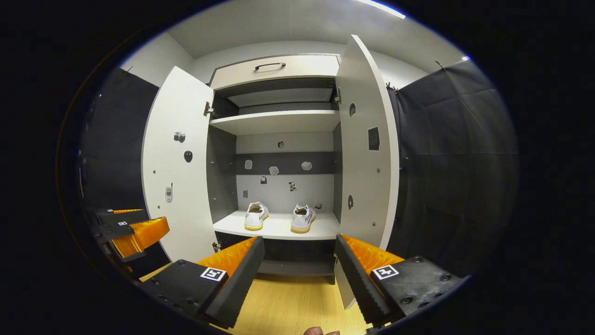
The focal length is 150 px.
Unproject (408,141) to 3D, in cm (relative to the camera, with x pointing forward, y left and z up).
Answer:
(92.1, -86.7, 26.5)

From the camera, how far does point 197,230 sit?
36.3 cm

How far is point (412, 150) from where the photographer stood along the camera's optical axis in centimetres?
88.9

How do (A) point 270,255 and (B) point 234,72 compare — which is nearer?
(B) point 234,72

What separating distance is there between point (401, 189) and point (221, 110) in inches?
52.26

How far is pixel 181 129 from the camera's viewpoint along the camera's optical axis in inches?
12.13

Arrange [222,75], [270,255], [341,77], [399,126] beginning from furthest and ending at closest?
1. [399,126]
2. [270,255]
3. [222,75]
4. [341,77]

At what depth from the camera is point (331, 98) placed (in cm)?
60.8

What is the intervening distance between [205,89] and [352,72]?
46.7 centimetres

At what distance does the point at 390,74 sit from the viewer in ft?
3.217

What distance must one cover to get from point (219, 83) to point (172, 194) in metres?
0.476

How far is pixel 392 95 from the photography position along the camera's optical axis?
99.4cm

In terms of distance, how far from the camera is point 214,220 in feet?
1.605

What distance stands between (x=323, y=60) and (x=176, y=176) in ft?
2.147

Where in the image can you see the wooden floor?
(288, 302)

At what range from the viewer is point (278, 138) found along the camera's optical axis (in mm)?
728

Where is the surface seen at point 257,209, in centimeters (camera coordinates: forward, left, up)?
(56.6, 16.6, -17.3)

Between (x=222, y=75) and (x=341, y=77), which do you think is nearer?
(x=341, y=77)
